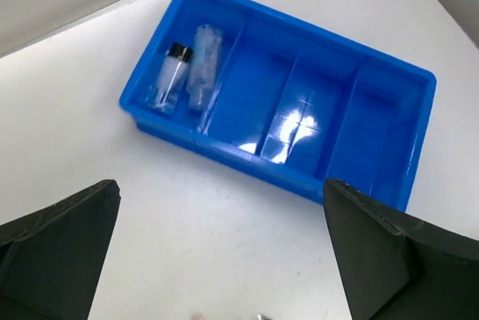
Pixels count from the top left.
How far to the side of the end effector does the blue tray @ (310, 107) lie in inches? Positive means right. 4.6
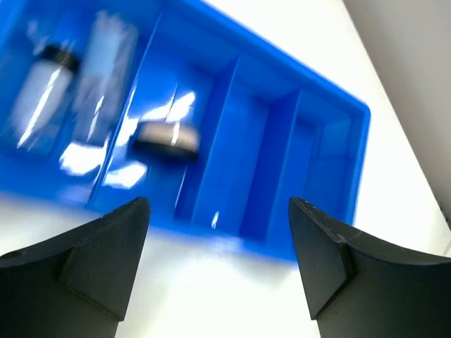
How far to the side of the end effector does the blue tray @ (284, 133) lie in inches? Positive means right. 2.7
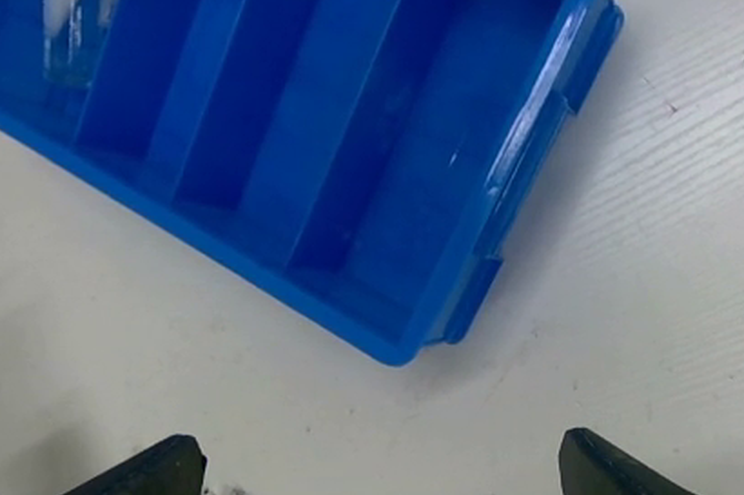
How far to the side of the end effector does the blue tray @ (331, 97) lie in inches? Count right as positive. -1.4
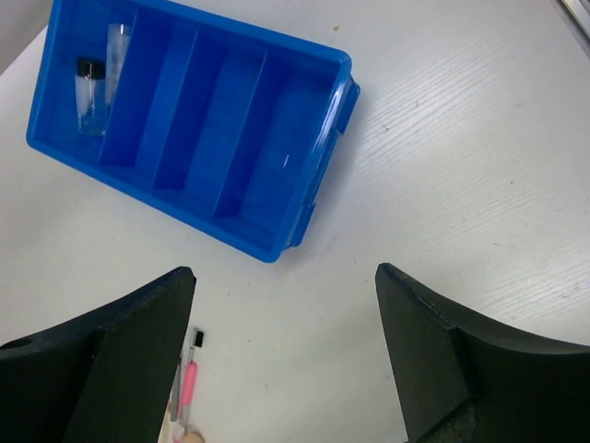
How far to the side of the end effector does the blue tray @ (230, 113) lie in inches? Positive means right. -2.8
